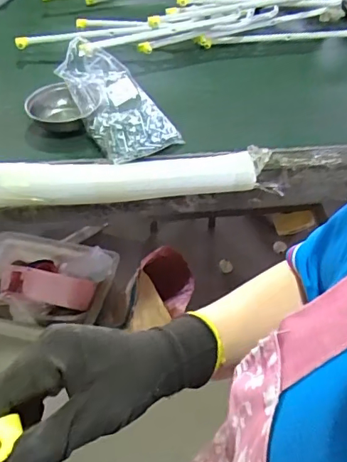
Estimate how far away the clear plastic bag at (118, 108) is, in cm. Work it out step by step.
Edges: (70, 41), (160, 152)
Actual span ≈ 27.2 cm
Span in pixels = √((160 - 70)² + (152 - 41)²) = 143 px
Focal length ≈ 490 px
Depth = focal length · actual span / span in pixels = 490 · 27.2 / 143 = 93.2 cm
